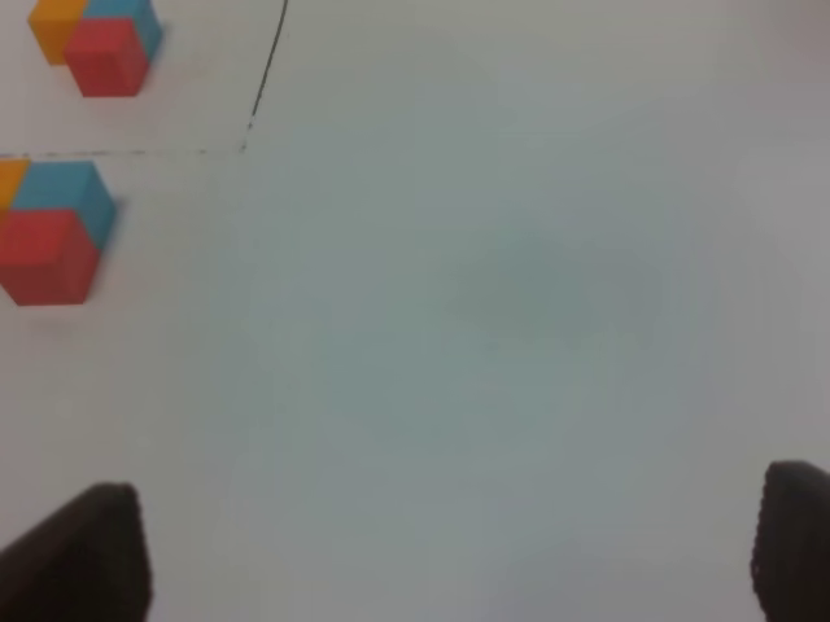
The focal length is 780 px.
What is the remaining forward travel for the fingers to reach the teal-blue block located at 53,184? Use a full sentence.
Only counting the approach direction, the teal-blue block located at 53,184 is forward of the fingertip plane by 14.1 inches.
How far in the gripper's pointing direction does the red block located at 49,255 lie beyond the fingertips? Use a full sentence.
The red block located at 49,255 lies ahead of the gripper tips, along the gripper axis, by 12.3 inches.
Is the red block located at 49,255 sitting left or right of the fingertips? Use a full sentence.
To center on the red block located at 49,255, the arm must translate left.
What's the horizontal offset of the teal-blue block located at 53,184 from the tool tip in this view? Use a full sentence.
The left/right displacement of the teal-blue block located at 53,184 relative to the tool tip is 8.4 inches to the left.
